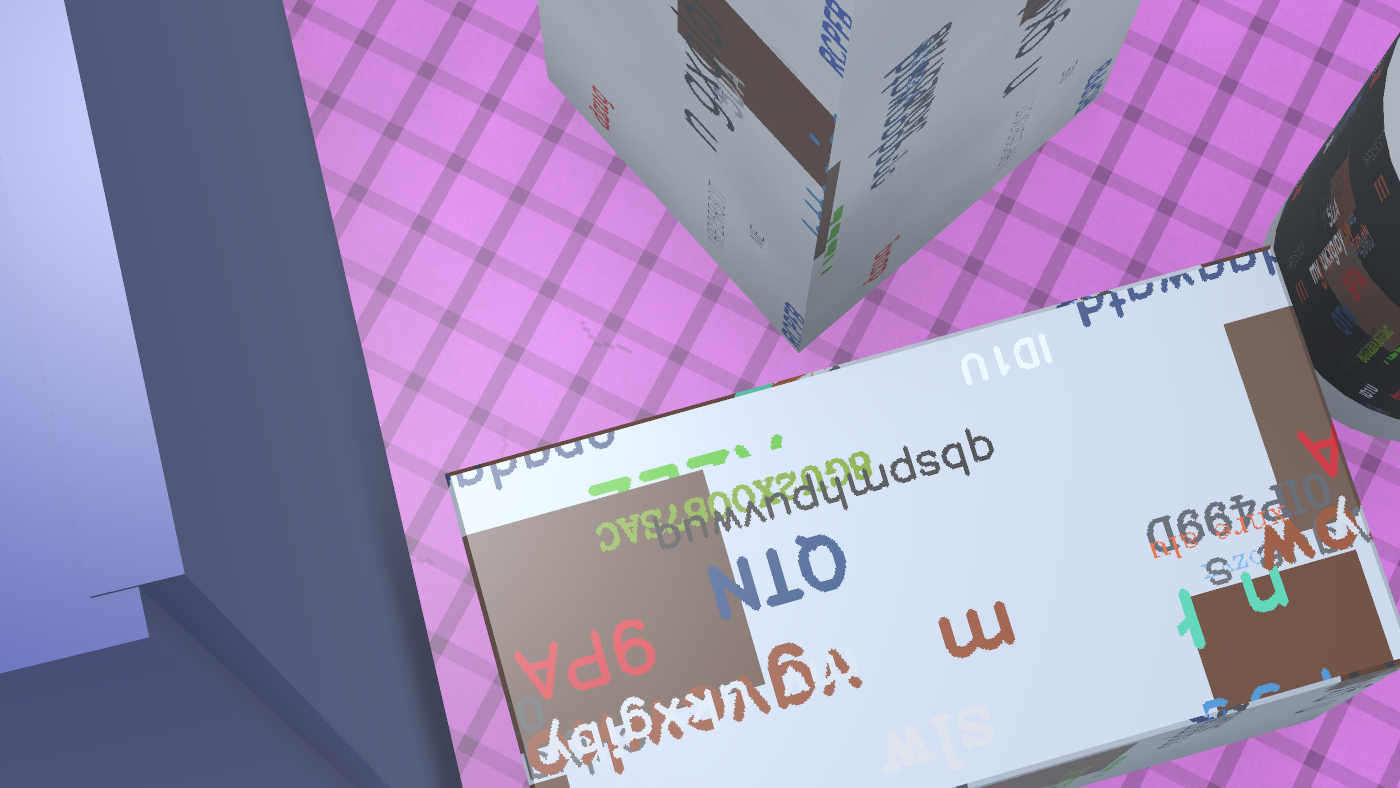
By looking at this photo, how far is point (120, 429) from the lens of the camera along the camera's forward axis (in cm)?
19.6

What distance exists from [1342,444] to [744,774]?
5.69 inches

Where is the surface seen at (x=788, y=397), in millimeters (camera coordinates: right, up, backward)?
(13, -1, -438)

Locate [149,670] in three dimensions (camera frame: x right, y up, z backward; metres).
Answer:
(-0.039, -0.019, -0.205)

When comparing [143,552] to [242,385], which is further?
[242,385]

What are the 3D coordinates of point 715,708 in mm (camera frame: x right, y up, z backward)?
(2, -46, -427)

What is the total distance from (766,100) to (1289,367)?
0.09m

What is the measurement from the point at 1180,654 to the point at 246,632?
233 mm

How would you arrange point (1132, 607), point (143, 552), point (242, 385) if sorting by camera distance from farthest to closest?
point (1132, 607)
point (242, 385)
point (143, 552)

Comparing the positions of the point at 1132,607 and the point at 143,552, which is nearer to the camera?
the point at 143,552

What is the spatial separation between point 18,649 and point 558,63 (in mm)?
326

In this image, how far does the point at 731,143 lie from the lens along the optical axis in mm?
447

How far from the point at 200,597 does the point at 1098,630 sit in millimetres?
247

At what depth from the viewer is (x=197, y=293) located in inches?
9.72

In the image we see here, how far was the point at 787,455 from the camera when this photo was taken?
43.6 cm

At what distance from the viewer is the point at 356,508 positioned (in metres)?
0.39

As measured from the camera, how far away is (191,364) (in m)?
0.23

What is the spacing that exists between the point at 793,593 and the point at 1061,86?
0.11 meters

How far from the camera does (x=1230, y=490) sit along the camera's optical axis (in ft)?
1.43

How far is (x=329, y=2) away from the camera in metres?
0.53

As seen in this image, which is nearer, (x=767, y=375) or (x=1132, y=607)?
(x=1132, y=607)

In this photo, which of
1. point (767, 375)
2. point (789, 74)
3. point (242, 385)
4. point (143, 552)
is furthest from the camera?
point (767, 375)

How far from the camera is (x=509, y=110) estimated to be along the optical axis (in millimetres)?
525
